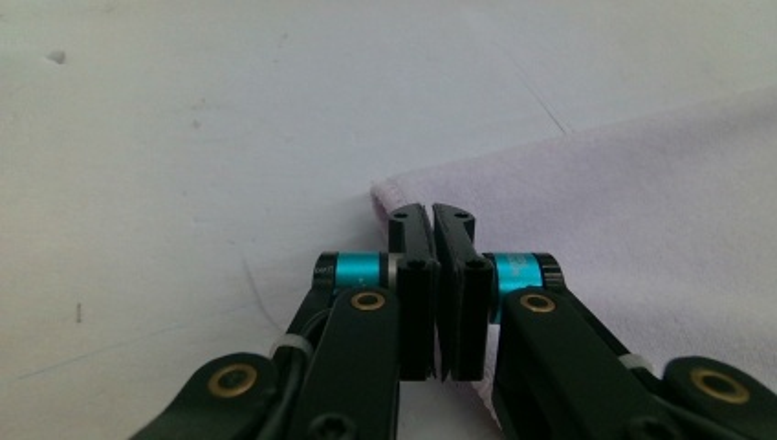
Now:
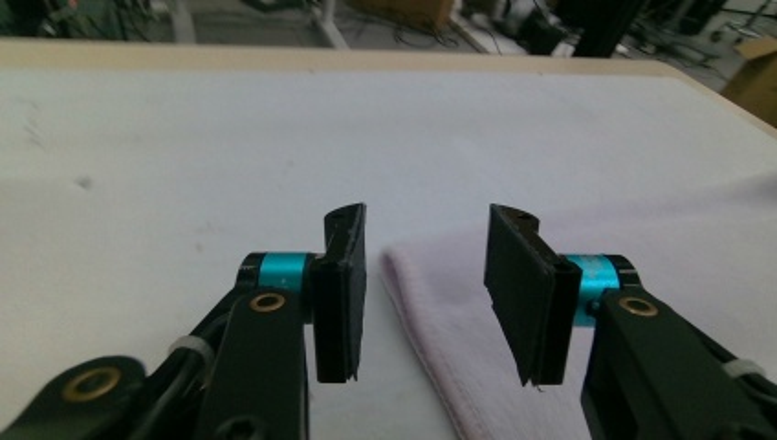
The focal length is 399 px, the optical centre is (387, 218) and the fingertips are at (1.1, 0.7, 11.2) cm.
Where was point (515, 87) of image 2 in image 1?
out of view
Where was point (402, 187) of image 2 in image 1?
[408, 67]
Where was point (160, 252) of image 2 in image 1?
[156, 129]
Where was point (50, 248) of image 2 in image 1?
[36, 126]
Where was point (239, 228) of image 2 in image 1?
[237, 105]
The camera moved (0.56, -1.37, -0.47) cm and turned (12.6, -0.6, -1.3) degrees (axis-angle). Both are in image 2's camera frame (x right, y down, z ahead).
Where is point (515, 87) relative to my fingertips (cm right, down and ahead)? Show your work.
Same point in image 1: out of view, so can't triangulate
Estimated depth ≈ 31.4 cm
Right of the camera ≈ 10.2 cm
Down from the camera ≈ -10.4 cm
From the fingertips = (right, down, depth) - fingertips = (10.2, -10.4, 31.4) - (1.1, 0.7, 11.2) = (9.1, -11.1, 20.2) cm
Between the fingers? no
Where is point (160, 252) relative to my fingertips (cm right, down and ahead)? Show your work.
Same point in image 1: (156, 129)
Lens distortion: small
Without the rotation = (156, 129) rotated by (-12.6, 0.6, 1.3) degrees = (168, 213)
Shift in y = 213 - 252 = -39 px
Pixels from centre = 213 - 218 = -5 px
Depth = (focal length · move down - pixels from centre · move ahead) / shift = (399 · (-1.37) - (-5) · (-0.47)) / (-39) = (-546.63 - 2.35) / (-39) = -548.98 / (-39) = 14.1 cm
Right of the camera = (x - centre x) · depth / focal length = (160 - 387) · 14.1 / 399 = -8.0 cm
Down from the camera = (y - centre y) · depth / focal length = (252 - 218) · 14.1 / 399 = 1.2 cm
From the fingertips = (right, down, depth) - fingertips = (-8.0, 1.2, 14.1) - (1.1, 0.7, 11.2) = (-9.1, 0.5, 2.9) cm
Between the fingers? no
